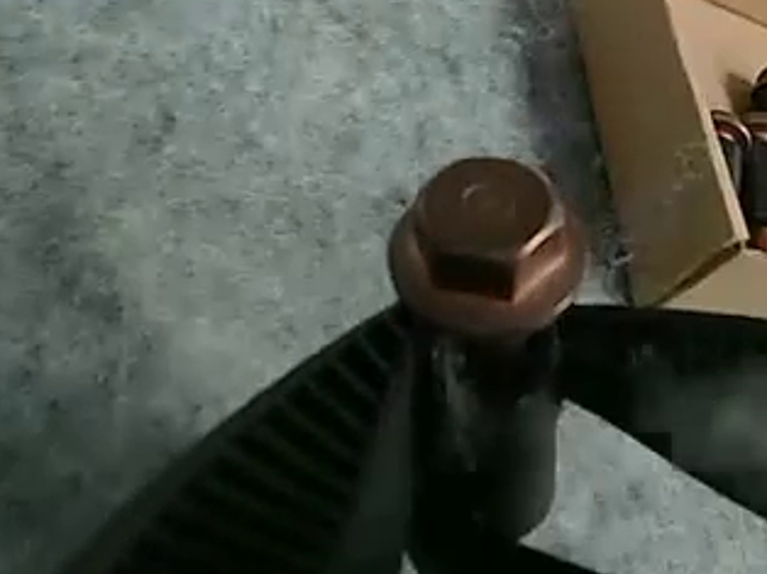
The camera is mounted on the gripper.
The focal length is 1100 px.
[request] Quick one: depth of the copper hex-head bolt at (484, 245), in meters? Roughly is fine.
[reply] 0.10 m
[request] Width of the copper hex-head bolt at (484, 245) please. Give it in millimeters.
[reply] 18 mm
